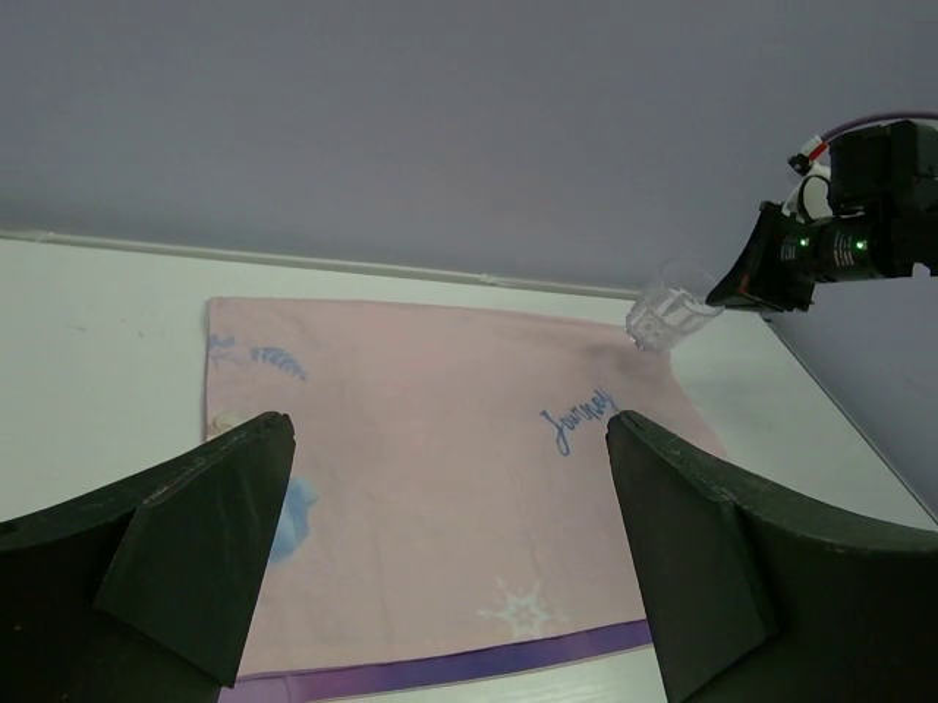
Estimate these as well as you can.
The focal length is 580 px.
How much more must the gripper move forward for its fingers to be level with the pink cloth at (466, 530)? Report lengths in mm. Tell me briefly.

Approximately 120 mm.

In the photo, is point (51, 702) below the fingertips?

Yes.

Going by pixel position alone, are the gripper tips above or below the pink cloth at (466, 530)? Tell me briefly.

In the picture, the gripper tips are above the pink cloth at (466, 530).

